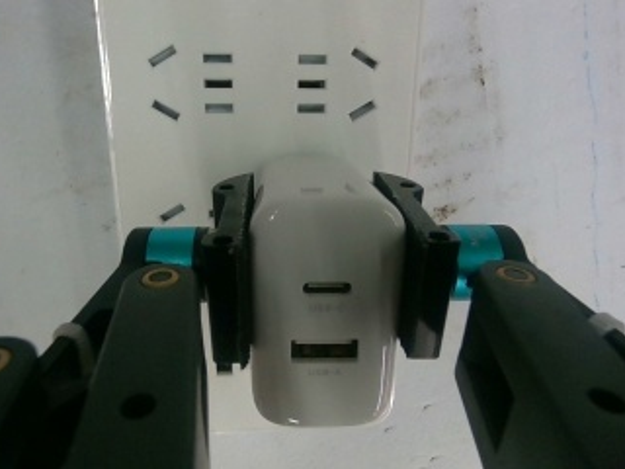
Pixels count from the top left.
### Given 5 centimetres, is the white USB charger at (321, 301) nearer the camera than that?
no

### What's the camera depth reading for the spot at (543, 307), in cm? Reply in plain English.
About 7.1 centimetres from the camera.

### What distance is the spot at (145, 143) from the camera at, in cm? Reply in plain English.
It's about 11.3 centimetres away.

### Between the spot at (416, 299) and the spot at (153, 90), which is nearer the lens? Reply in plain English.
It looks like the spot at (416, 299) is nearer.

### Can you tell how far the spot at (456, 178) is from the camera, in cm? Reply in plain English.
Looks like 16.0 centimetres.

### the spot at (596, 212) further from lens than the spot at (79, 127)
yes

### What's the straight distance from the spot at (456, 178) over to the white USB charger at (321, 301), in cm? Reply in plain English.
Approximately 9.5 centimetres.

